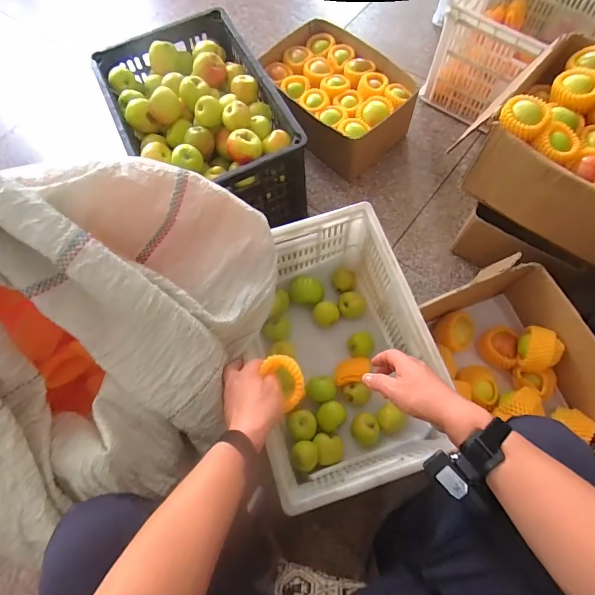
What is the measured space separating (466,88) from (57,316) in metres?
1.135

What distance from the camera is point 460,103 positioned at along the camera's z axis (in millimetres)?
1068

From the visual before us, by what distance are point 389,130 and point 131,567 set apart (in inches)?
41.64

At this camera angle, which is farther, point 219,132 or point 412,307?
point 219,132

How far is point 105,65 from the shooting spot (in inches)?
32.64

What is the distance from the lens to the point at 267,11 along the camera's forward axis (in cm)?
129.0

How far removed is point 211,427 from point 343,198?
705 millimetres

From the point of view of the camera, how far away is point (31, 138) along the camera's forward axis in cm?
115.7

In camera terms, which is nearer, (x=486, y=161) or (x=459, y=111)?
(x=486, y=161)

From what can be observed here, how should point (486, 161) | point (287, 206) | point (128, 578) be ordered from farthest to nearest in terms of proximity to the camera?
point (287, 206) → point (486, 161) → point (128, 578)

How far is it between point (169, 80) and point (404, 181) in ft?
2.115

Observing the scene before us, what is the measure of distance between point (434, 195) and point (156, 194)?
771mm

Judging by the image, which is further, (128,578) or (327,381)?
(327,381)

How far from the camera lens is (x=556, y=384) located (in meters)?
0.761

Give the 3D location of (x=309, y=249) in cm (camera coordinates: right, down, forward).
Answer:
(2.6, -10.0, 77.2)

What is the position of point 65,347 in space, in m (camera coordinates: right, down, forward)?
(-0.387, 0.084, 0.612)

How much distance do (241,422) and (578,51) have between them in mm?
929

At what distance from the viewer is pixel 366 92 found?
96.9 cm

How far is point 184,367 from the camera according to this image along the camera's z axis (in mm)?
521

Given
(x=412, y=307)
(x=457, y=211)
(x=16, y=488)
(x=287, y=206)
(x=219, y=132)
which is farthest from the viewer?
(x=457, y=211)

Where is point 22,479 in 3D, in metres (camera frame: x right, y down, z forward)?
(-0.357, 0.236, 0.476)

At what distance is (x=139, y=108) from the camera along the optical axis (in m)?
0.757

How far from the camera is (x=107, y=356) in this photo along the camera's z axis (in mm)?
503
